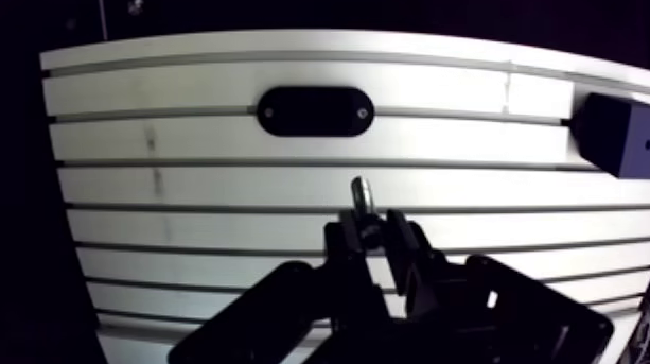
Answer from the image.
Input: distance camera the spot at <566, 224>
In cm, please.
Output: 41.9 cm
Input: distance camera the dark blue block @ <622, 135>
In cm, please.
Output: 31.4 cm
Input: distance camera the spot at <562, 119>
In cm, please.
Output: 38.1 cm
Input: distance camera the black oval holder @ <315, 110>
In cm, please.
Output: 35.1 cm
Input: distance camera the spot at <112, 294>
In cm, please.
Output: 43.2 cm
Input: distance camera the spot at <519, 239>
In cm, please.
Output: 42.3 cm
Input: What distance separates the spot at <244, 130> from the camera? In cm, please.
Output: 36.9 cm
